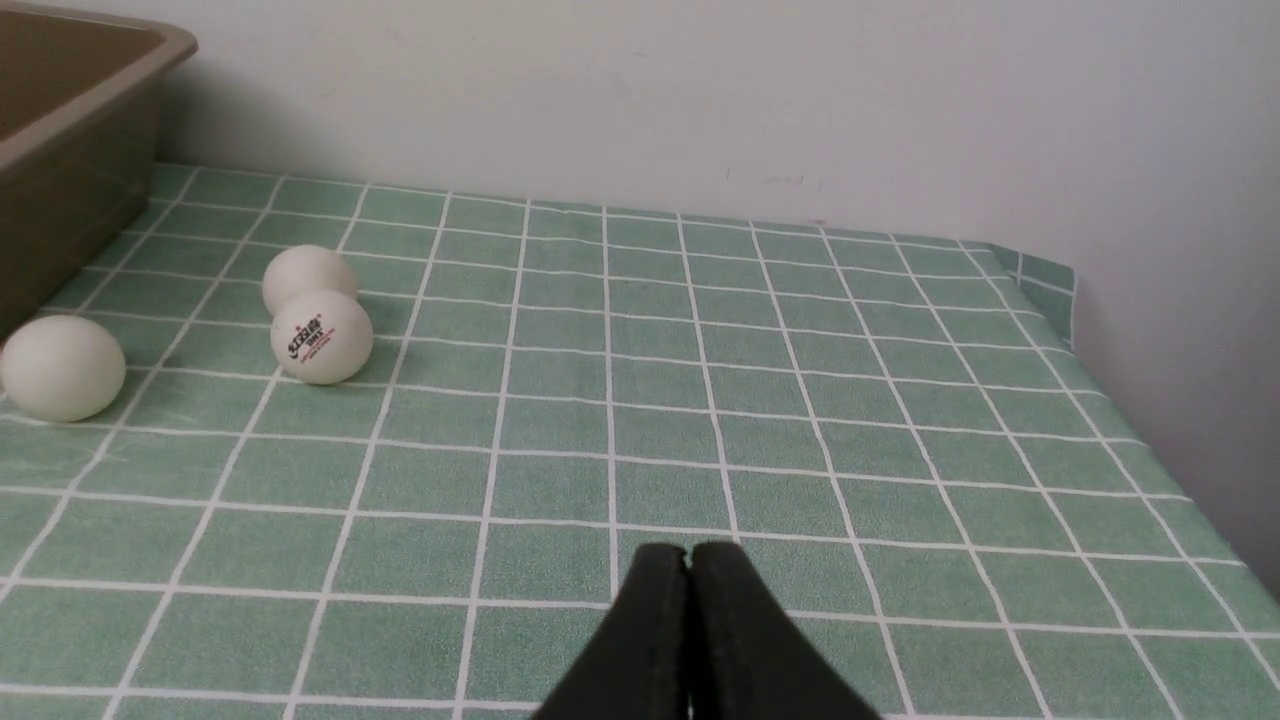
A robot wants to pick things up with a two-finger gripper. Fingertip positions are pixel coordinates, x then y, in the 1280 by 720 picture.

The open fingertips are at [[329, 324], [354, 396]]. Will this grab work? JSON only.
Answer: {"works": true}

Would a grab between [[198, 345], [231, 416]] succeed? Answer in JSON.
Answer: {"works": false, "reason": "misses"}

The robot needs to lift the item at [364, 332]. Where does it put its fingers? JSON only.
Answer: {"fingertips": [[248, 357], [396, 362]]}

